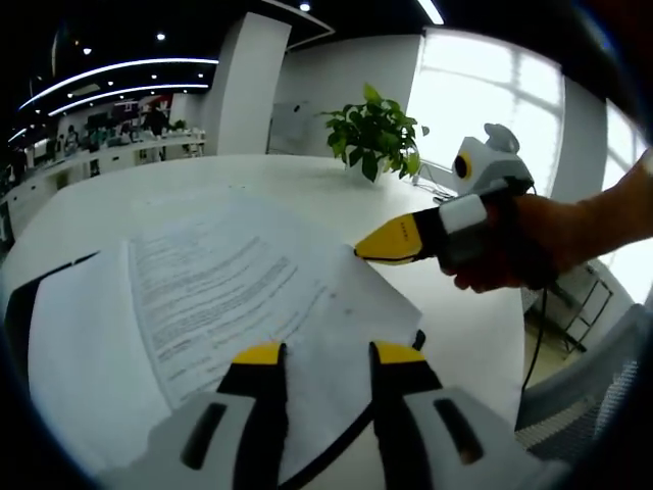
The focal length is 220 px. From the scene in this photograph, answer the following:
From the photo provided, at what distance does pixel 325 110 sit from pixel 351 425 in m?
3.23

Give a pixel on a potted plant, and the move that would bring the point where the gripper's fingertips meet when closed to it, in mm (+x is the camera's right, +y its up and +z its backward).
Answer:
(371, 133), offset (144, 438, -537)

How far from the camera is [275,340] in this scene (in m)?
0.14

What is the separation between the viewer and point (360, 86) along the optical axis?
223.5 centimetres

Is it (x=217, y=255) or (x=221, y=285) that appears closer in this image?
(x=221, y=285)

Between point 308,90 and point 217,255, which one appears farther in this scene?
point 308,90

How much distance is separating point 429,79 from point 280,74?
2.74 metres

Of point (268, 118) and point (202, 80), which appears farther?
point (202, 80)

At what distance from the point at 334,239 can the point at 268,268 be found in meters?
0.12

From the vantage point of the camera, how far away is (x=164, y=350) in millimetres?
102

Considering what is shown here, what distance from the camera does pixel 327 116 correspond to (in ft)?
8.65

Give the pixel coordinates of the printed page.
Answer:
(236, 286)

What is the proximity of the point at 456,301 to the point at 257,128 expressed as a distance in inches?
118.20

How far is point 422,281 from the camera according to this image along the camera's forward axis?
0.26 m

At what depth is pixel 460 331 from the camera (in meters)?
0.19

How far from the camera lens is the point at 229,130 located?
7.201 ft

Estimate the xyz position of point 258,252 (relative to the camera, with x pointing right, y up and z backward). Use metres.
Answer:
(-0.079, -0.009, -0.235)

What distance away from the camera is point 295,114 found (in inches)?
112.53

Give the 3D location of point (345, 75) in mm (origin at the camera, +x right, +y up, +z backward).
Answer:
(234, 2371, -2312)
